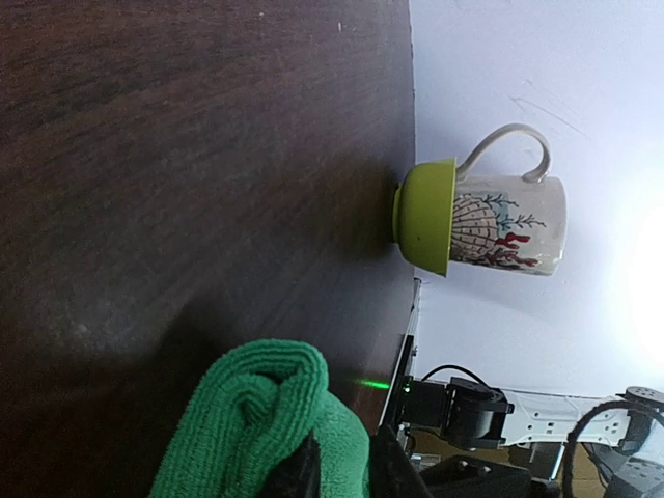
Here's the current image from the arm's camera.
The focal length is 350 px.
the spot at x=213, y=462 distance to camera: 0.067 metres
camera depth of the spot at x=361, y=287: 0.227 metres
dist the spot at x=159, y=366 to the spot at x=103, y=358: 0.016 metres
